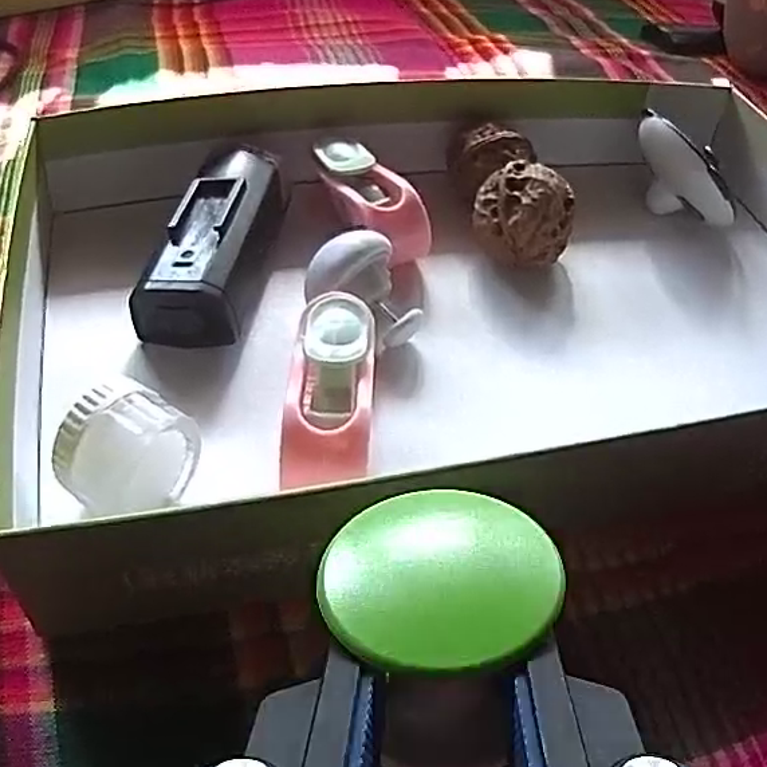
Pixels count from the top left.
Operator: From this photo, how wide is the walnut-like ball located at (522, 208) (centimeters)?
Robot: approximately 2.8 centimeters
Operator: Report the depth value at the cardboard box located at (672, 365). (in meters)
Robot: approximately 0.221 meters
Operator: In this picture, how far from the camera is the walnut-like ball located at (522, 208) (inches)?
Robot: approximately 8.8 inches
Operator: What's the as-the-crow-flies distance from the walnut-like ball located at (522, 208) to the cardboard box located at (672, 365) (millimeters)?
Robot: approximately 60 millimeters
